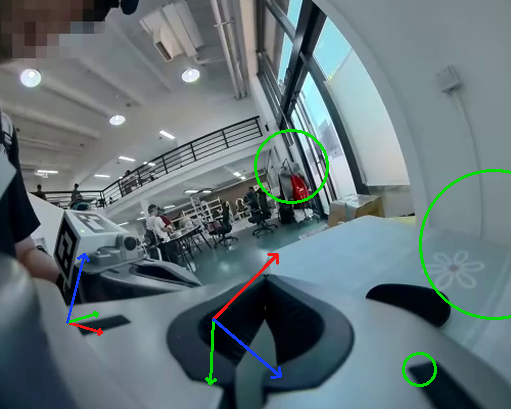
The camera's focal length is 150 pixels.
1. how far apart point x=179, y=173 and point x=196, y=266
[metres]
2.9
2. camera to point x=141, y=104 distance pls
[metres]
3.9
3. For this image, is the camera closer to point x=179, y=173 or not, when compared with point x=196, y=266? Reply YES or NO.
NO.
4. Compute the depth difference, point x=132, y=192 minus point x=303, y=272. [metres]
4.1
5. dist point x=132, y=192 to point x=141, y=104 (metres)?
2.9
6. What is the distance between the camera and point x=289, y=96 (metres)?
2.3
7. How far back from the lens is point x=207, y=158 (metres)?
4.5
